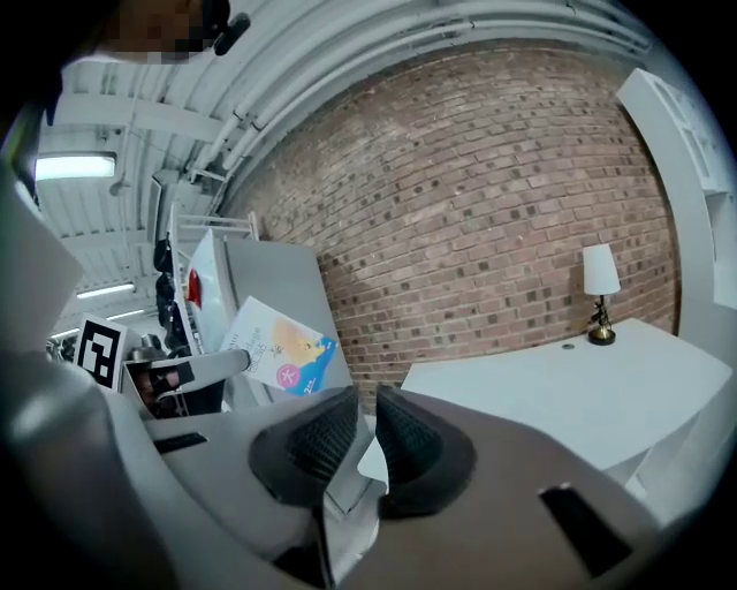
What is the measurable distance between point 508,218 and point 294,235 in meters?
1.177

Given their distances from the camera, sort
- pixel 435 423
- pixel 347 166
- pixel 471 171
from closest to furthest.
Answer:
1. pixel 435 423
2. pixel 471 171
3. pixel 347 166

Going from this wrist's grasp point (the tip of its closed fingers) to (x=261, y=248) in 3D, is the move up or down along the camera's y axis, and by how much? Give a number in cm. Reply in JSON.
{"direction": "up", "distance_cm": 26.4}

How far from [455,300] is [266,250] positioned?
83.7 centimetres

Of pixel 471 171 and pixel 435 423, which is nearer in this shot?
pixel 435 423

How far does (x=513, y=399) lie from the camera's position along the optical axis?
0.410 meters

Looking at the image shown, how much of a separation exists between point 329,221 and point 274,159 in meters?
0.842

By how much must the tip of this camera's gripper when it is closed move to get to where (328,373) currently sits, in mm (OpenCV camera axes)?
(-204, 322, 734)

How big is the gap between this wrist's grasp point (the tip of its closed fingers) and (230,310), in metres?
0.578

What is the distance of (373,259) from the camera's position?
86.0cm

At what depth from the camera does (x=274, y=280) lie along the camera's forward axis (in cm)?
66.5

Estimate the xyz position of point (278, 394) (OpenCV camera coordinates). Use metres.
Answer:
(-0.342, 0.351, 0.560)

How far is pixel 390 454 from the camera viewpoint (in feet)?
0.285

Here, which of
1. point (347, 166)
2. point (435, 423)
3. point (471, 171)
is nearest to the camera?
point (435, 423)

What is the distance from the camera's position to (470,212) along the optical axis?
0.642 meters

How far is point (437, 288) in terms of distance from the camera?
29.76 inches

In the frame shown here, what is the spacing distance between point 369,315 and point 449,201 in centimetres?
67.2

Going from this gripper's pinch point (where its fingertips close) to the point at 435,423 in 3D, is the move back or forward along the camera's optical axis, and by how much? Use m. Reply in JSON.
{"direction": "back", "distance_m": 0.043}

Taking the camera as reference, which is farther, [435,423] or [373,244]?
[373,244]

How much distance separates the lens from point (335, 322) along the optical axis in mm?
1016

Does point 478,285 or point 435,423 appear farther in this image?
point 478,285

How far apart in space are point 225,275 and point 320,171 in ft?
2.765

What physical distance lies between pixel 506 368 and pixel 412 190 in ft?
2.827

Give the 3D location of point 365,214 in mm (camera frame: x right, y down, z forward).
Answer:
(-23, -435, 837)

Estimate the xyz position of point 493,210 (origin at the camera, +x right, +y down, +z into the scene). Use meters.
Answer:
(0.520, -0.380, 0.600)

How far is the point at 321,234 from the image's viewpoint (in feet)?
3.161

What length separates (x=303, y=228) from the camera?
3.329 feet
